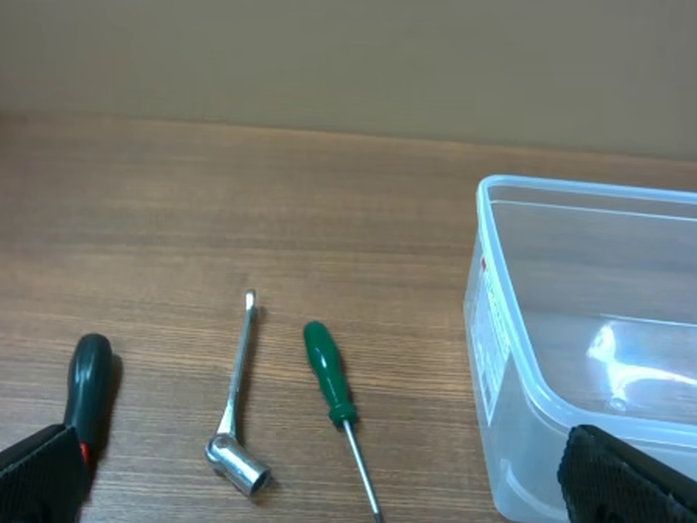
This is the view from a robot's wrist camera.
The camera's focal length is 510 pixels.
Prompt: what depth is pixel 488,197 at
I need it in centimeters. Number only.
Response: 29

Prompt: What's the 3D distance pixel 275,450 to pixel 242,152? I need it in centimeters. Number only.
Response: 36

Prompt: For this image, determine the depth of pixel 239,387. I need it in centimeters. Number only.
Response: 30

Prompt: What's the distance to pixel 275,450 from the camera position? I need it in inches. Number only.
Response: 10

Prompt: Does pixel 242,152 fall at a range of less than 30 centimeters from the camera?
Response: nope

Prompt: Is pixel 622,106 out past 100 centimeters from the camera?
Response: nope

